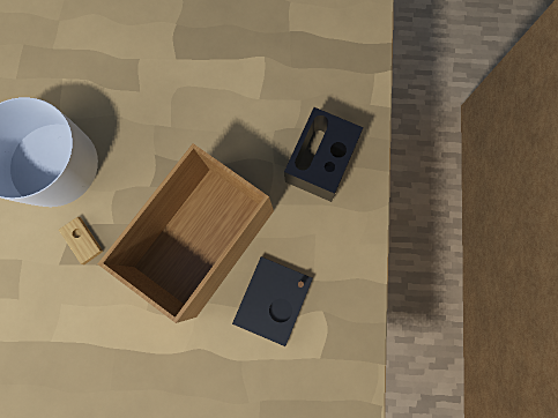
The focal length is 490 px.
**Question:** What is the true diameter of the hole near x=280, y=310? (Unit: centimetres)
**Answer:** Approximately 3 centimetres

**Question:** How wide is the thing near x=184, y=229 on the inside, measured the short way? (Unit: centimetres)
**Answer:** Approximately 11 centimetres

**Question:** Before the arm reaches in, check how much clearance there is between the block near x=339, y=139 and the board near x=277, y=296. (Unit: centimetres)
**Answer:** Approximately 12 centimetres

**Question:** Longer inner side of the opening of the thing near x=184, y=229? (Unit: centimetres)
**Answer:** Approximately 18 centimetres

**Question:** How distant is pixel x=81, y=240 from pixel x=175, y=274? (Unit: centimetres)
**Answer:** Approximately 14 centimetres

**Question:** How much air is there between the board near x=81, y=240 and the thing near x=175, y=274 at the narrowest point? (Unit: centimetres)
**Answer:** Approximately 5 centimetres

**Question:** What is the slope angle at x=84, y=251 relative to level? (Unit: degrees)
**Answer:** Approximately 1°

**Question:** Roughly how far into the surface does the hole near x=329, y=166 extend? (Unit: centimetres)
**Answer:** Approximately 2 centimetres

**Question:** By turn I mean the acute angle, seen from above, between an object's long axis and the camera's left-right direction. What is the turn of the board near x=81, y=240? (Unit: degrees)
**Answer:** Approximately 54°

